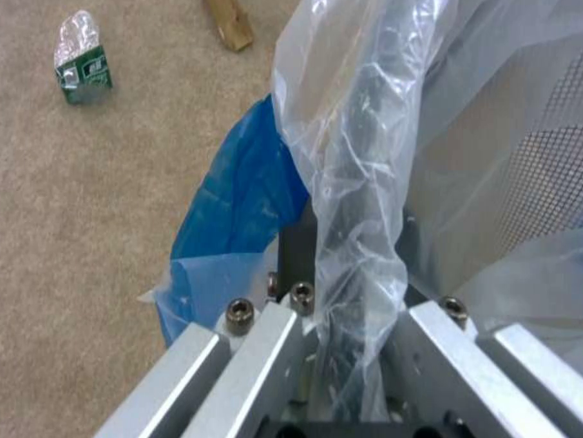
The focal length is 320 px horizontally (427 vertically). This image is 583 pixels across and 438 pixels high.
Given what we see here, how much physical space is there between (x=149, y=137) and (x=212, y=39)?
20.6cm

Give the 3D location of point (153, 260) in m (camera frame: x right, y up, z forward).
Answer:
(-0.201, -0.046, 0.460)

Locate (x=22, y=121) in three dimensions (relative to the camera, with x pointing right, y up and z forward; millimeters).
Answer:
(-445, 121, 517)

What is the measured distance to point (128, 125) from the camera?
535 millimetres

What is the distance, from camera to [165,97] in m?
0.564

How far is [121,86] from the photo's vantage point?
562 mm

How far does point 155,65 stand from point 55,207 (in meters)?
0.254

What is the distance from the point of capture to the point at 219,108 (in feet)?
1.863

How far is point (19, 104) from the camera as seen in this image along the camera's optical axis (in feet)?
1.733

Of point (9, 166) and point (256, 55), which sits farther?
point (256, 55)

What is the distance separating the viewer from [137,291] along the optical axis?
0.442 metres

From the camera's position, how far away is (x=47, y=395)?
38.4 cm

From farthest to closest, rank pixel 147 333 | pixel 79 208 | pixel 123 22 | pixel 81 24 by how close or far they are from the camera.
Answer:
pixel 123 22 → pixel 81 24 → pixel 79 208 → pixel 147 333

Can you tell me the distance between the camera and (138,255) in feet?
1.511

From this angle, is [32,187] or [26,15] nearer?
[32,187]

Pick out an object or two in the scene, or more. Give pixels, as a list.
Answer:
- liner [351, 197]

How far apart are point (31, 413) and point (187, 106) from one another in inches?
15.64

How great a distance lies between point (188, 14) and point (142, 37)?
99 mm
